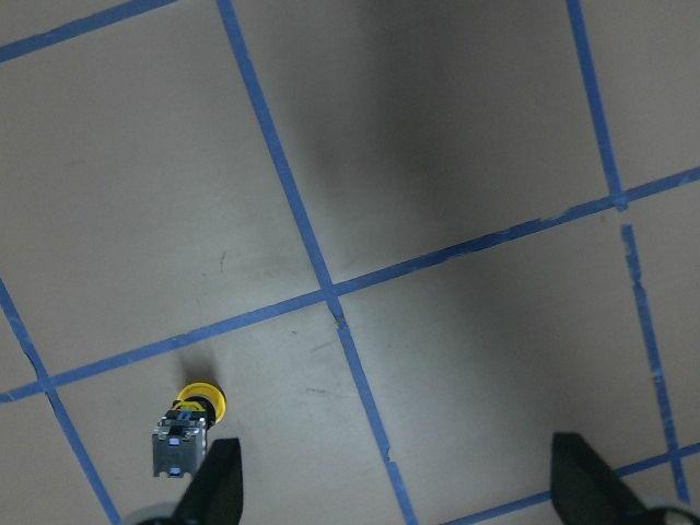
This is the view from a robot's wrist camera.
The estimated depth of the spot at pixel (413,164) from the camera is 0.39 m.
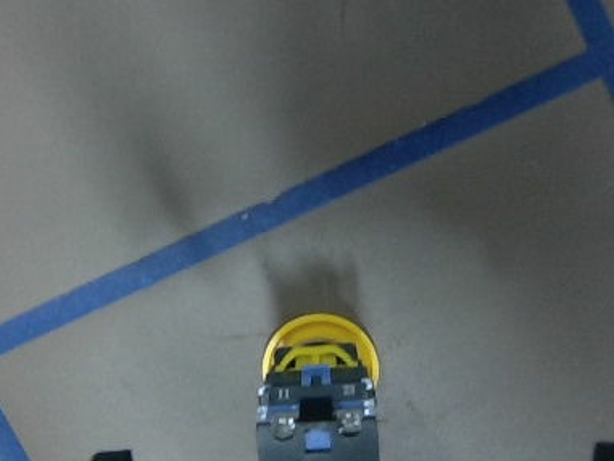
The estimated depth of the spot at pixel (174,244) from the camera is 0.25 m.
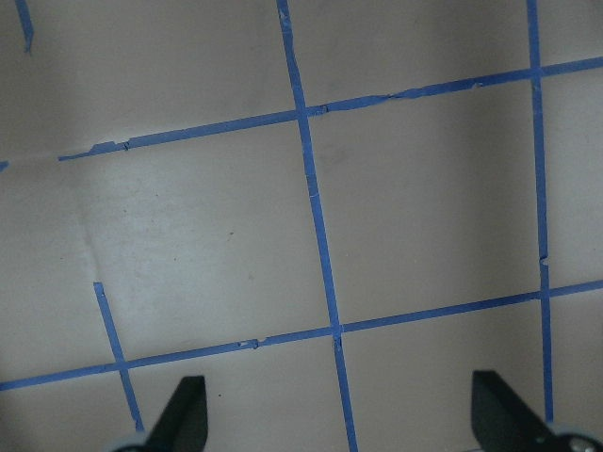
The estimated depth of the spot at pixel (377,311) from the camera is 0.49 m.
